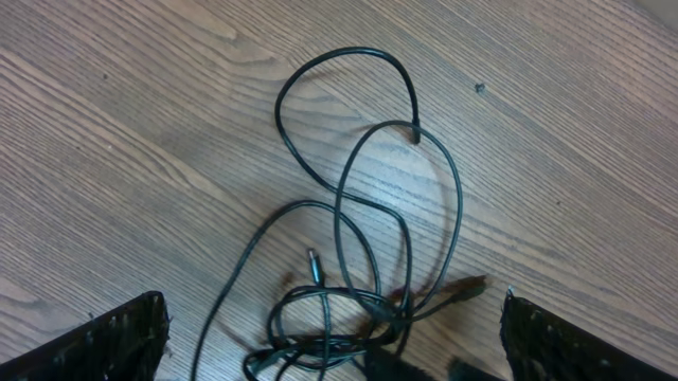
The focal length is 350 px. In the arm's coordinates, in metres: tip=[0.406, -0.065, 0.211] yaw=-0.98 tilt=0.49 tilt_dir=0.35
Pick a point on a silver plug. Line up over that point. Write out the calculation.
Silver plug: at (313, 262)
Spot straight below the gripper: (308, 232)
Gap right in the image ≈ 0.005 m
Gap up in the image ≈ -0.028 m
Image right, in the arm's axes = (cos(yaw), sin(yaw)) = (cos(-0.98), sin(-0.98)) = (0.557, -0.830)
Image up, in the arm's axes = (-sin(yaw), cos(yaw)) = (0.830, 0.557)
Move = gap right * image right + gap up * image up = 0.005 * (0.557, -0.830) + (-0.028) * (0.830, 0.557) = (-0.020, -0.020) m
New position = tip + move = (0.406, -0.065) + (-0.020, -0.020) = (0.386, -0.085) m
Length of the move = sqrt((-0.020)^2 + (-0.020)^2) = 0.028 m
Already lined up (within 0.02 m)? 0.028 >= 0.02, so no
